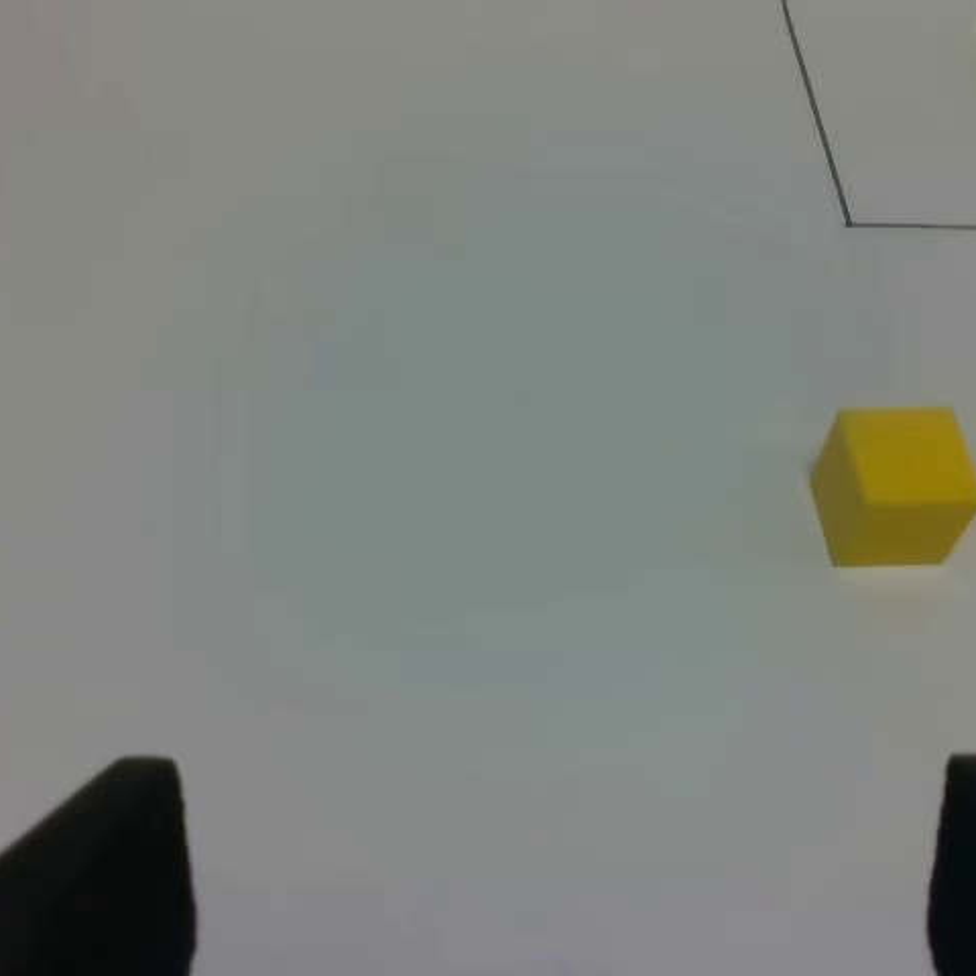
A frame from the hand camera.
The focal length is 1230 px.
The depth of the yellow block at 895,484 is 35.6 cm.
The side offset from the fingertips to the yellow block at 895,484 works out to 10.0 cm to the right.
